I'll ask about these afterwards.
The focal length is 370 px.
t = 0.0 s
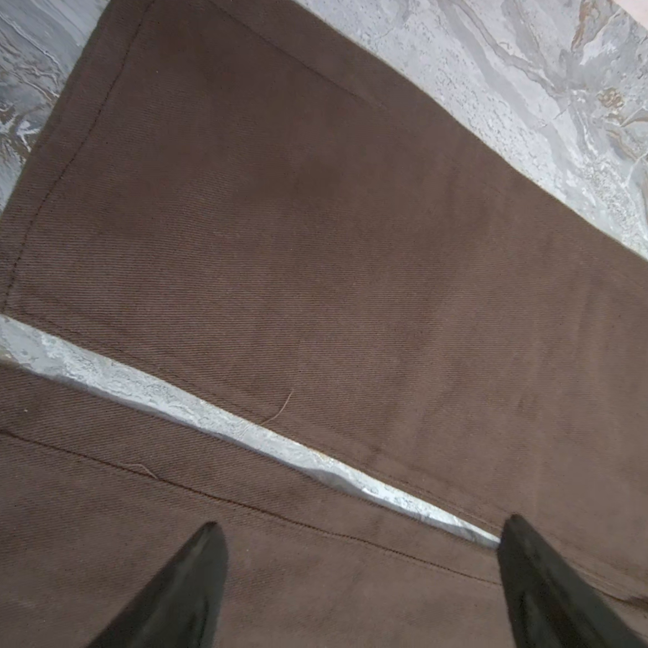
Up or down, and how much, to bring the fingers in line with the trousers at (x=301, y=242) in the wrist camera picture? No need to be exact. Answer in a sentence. Relative to where the jaws point in the wrist view, the trousers at (x=301, y=242) is 0.03 m up.
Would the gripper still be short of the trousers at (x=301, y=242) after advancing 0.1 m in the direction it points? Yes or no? Yes.
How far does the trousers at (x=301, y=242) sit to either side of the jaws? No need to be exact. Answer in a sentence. In the left-right direction, the trousers at (x=301, y=242) is displaced from the claw by 0.03 m to the left.
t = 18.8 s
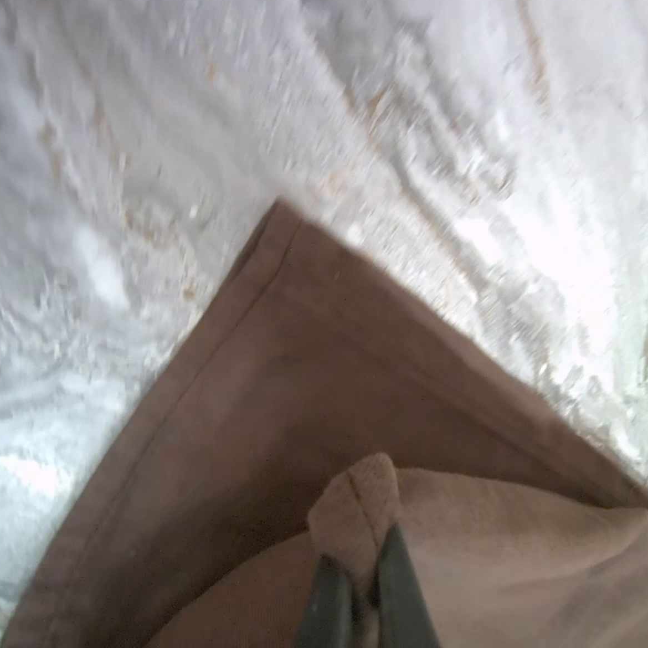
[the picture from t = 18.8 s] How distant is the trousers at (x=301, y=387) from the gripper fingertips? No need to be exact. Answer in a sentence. From the end effector fingertips to the trousers at (x=301, y=387) it is 0.10 m.
